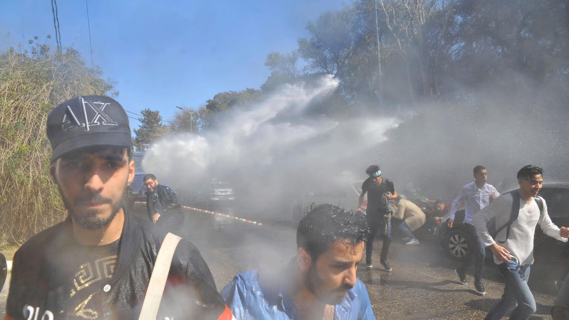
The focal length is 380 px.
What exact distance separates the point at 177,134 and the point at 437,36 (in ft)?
56.1

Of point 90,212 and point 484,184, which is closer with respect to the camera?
point 90,212

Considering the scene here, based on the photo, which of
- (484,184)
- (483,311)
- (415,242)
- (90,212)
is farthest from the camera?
(415,242)

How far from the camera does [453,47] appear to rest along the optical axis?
742 inches

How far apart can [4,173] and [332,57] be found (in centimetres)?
2065

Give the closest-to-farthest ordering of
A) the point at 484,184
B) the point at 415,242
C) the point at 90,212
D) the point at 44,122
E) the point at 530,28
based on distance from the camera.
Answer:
the point at 90,212
the point at 484,184
the point at 44,122
the point at 415,242
the point at 530,28

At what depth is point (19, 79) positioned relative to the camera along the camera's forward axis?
740cm

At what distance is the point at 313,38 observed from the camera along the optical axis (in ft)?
83.2

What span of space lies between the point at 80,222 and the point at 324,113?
21343 millimetres

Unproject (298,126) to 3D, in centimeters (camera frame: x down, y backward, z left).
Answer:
(-173, -1936, -72)

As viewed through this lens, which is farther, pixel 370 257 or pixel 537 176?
pixel 370 257

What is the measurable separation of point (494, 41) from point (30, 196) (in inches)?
731

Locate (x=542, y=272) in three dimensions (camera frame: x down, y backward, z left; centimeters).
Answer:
(186, -618, -425)

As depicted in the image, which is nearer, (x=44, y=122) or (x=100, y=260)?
(x=100, y=260)

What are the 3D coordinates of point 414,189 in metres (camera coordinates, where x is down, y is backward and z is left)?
(1.03, -12.98, -4.49)

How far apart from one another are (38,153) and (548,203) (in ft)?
30.2

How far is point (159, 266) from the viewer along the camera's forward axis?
45.9 inches

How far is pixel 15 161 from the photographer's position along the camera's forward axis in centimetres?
710

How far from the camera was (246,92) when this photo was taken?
133 ft

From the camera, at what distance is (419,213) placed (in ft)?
30.0

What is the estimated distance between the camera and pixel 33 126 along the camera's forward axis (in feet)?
24.5

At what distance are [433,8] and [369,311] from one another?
67.0ft

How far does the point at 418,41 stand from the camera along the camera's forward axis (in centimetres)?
1977
